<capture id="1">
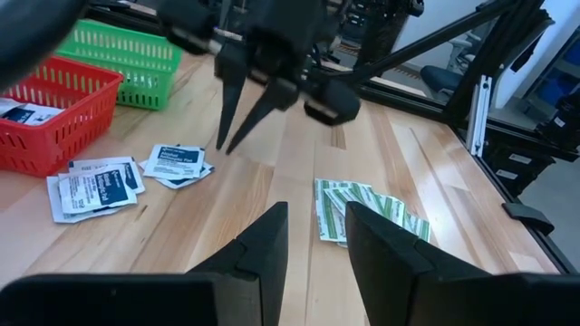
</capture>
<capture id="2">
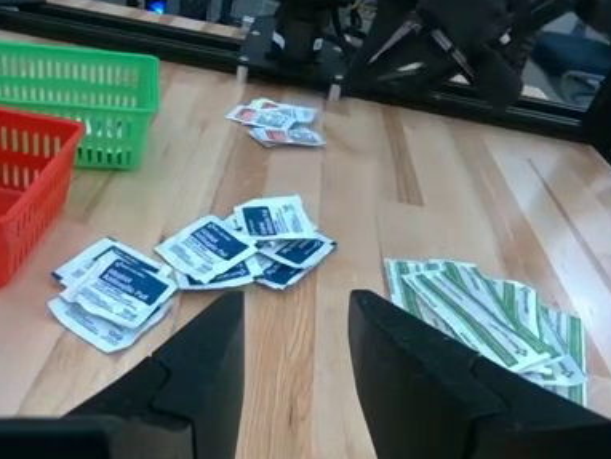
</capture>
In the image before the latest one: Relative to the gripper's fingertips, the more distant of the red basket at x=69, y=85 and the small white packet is the red basket.
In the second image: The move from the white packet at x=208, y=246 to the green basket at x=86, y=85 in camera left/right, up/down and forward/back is 11.6cm to the left, 13.6cm up and 11.8cm forward.
